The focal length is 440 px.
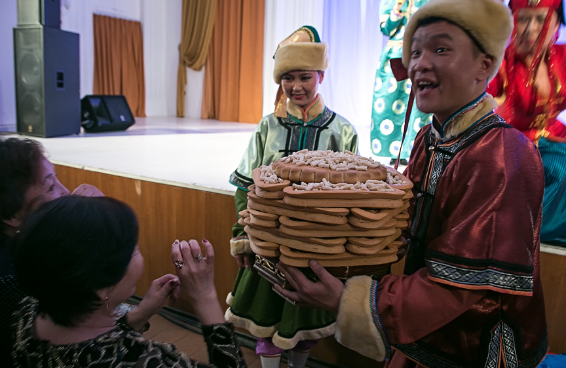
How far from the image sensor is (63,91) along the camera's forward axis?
490cm

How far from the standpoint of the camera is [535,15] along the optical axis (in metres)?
1.55

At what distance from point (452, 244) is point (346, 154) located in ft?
1.03

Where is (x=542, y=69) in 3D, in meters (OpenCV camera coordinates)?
(0.95, -0.42, 1.64)

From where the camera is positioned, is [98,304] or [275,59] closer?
[98,304]

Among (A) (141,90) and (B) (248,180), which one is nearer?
(B) (248,180)

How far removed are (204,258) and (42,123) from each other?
4.43 meters

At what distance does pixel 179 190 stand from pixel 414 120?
1956mm

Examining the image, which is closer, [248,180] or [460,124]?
[460,124]

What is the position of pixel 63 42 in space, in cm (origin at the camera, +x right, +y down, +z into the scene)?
(-237, -153, 485)

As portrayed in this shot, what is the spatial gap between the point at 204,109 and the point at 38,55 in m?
4.17

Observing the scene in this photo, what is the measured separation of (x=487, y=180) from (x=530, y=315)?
30cm

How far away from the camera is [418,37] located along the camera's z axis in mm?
873

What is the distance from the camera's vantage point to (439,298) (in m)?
0.75

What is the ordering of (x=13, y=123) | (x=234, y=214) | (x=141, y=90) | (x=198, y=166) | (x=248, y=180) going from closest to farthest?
(x=248, y=180) → (x=234, y=214) → (x=198, y=166) → (x=13, y=123) → (x=141, y=90)

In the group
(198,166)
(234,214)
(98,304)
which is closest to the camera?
(98,304)

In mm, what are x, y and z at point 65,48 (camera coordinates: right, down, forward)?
(-2368, -1471, 4874)

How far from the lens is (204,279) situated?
941 mm

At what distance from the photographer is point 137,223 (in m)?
0.88

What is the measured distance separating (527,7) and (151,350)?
161 cm

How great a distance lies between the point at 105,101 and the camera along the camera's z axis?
563cm

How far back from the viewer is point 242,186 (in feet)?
5.49

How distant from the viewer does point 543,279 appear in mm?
1604
